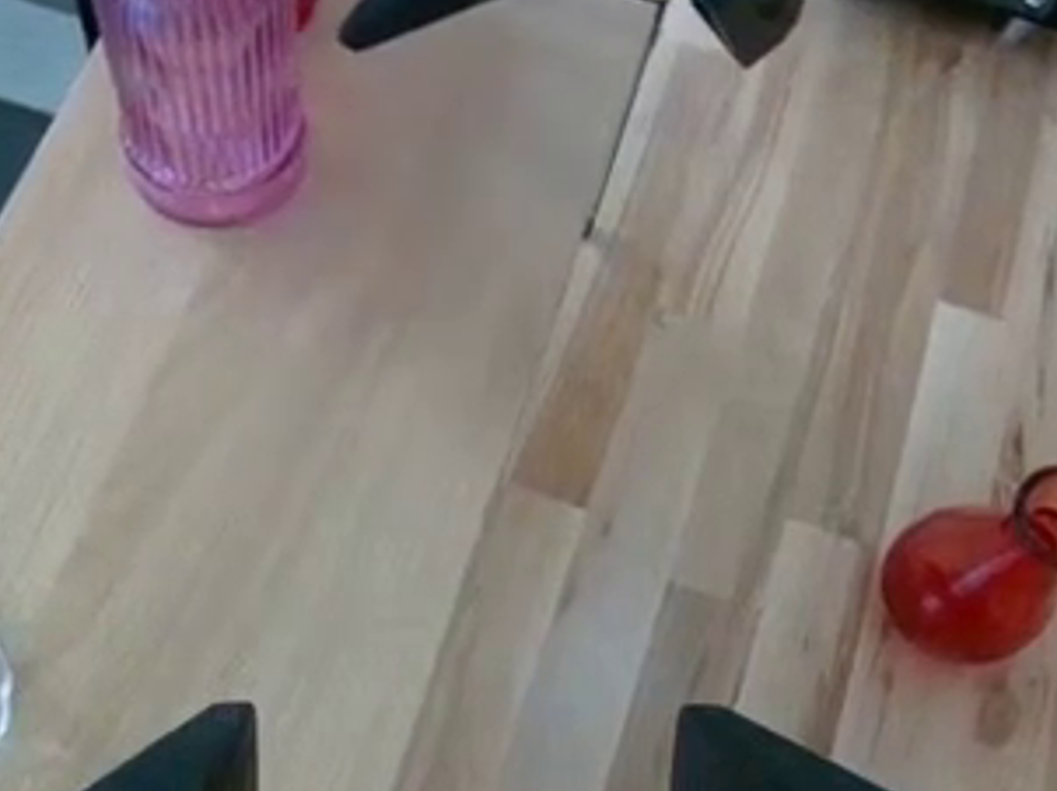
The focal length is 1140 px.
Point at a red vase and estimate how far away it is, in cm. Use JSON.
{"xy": [981, 561], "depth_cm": 45.0}
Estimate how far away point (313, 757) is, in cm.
33.5
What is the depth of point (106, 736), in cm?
33.5
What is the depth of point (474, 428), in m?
0.38
